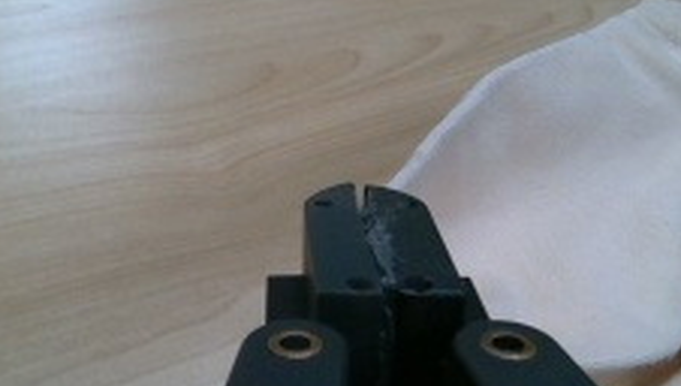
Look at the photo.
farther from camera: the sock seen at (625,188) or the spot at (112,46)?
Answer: spot at (112,46)
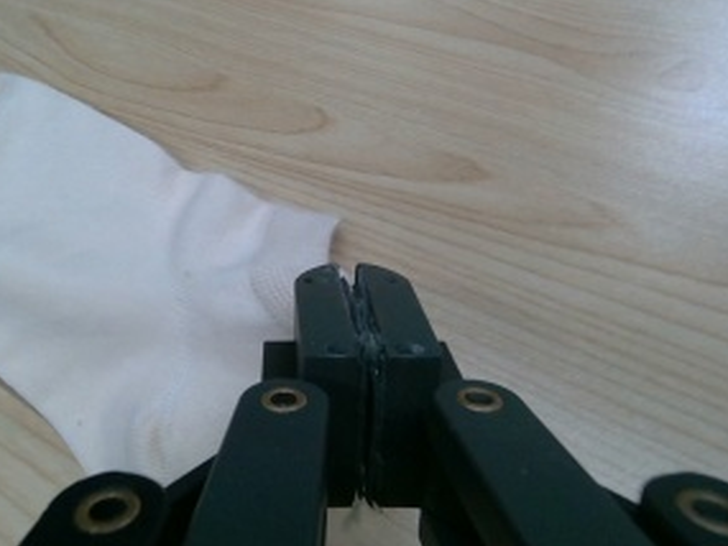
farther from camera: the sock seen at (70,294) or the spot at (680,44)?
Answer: spot at (680,44)
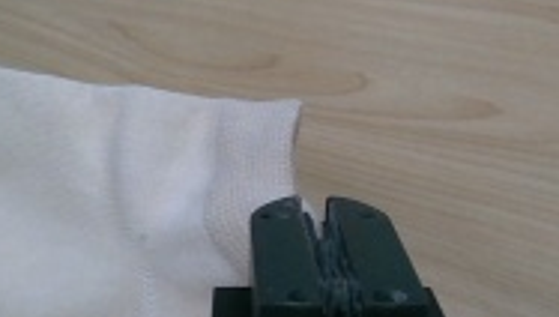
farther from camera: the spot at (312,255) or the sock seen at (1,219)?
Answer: sock seen at (1,219)
